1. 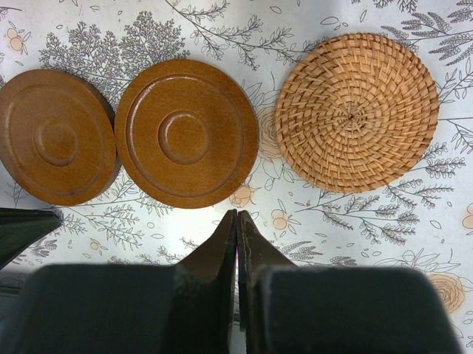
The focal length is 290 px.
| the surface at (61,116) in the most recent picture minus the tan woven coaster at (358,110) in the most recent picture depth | 31 mm |
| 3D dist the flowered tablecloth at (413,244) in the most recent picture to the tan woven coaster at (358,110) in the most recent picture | 112 mm |
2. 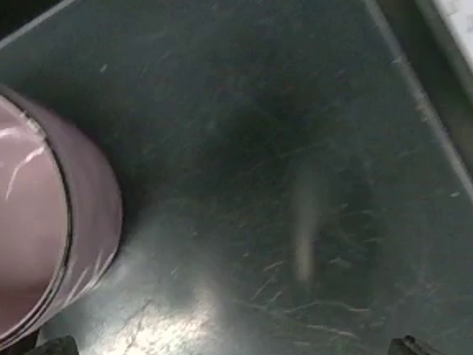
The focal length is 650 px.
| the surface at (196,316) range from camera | 276 mm |
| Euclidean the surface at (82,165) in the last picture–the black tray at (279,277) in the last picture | 101 mm |
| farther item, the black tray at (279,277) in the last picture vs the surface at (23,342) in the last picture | the black tray at (279,277) in the last picture |
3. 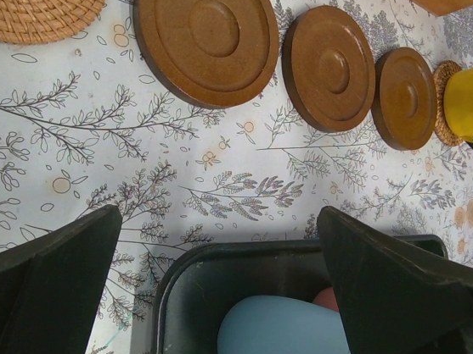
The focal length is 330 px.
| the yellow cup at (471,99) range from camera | 370 mm |
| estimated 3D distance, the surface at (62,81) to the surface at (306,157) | 191 mm |
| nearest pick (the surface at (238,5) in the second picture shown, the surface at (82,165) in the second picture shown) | the surface at (82,165) in the second picture shown |
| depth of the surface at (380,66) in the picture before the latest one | 276 mm |
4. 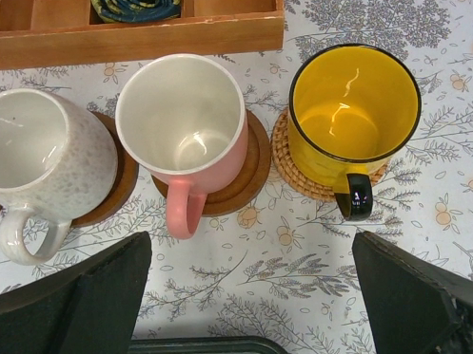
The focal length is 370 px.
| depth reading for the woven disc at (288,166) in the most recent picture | 331 mm |
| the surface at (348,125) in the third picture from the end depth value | 276 mm |
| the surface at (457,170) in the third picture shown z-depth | 437 mm |
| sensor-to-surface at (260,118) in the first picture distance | 211 mm |
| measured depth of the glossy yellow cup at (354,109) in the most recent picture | 328 mm |
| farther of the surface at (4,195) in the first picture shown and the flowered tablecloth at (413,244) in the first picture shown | the surface at (4,195) in the first picture shown |
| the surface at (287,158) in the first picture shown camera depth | 210 mm |
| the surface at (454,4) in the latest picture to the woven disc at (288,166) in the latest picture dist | 240 mm |
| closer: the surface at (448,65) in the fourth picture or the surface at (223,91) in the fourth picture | the surface at (223,91) in the fourth picture |
